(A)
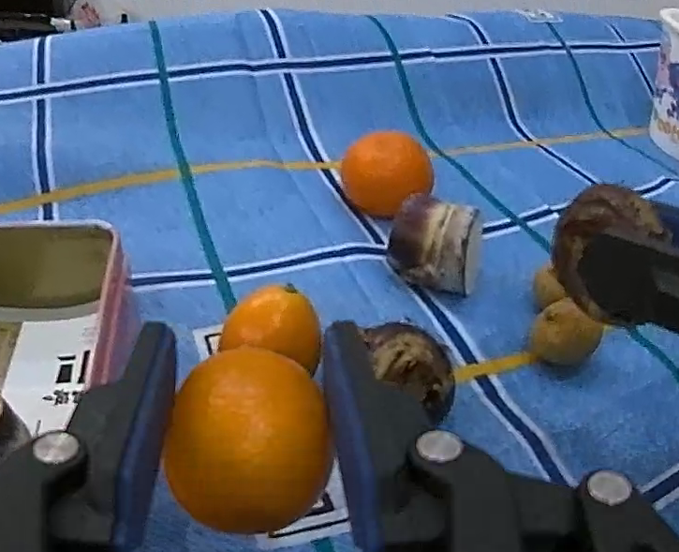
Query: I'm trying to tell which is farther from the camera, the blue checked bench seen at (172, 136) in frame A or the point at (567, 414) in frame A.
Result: The blue checked bench seen at (172, 136) in frame A
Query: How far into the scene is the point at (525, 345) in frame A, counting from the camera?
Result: Approximately 0.221m
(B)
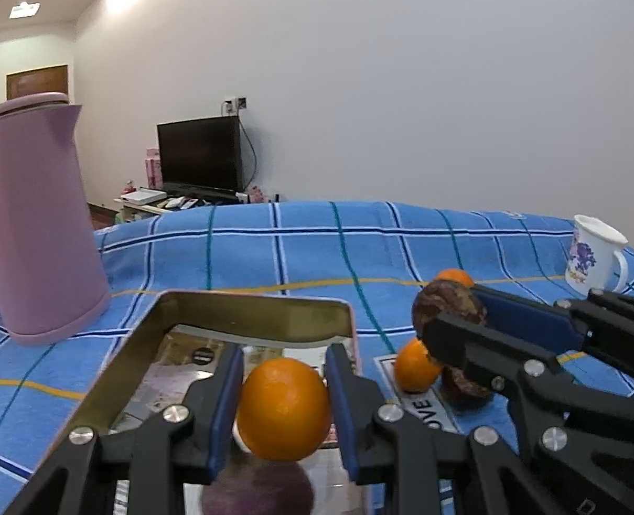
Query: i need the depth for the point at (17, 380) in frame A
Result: Approximately 0.186m
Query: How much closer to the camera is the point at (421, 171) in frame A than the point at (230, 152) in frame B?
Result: 1.383m
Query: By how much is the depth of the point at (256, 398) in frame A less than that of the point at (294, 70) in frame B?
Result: 1.346m
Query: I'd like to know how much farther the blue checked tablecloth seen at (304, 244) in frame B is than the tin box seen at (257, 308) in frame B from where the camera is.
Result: Approximately 0.130m
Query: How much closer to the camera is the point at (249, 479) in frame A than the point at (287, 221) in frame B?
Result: 0.285m
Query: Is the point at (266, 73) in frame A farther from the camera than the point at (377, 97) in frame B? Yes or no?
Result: No
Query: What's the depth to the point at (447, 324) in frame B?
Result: Approximately 0.107m
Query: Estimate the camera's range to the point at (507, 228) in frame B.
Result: Approximately 0.421m
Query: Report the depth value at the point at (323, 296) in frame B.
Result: Approximately 0.319m
